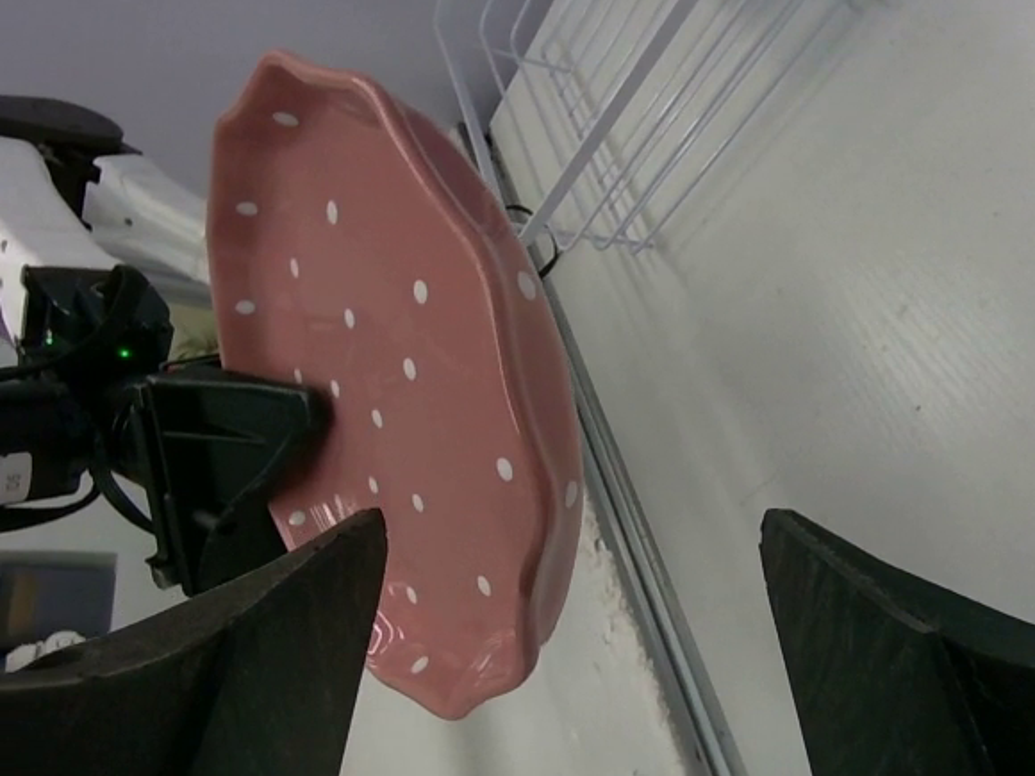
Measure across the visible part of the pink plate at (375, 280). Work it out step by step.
Actual size: about 18.4 cm
Edges: (298, 59), (501, 693)
Apparent size = sqrt((501 - 298)^2 + (693 - 59)^2) = 666 px
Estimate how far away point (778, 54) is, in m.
0.422
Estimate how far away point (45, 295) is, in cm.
34.5
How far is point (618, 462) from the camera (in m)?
0.491
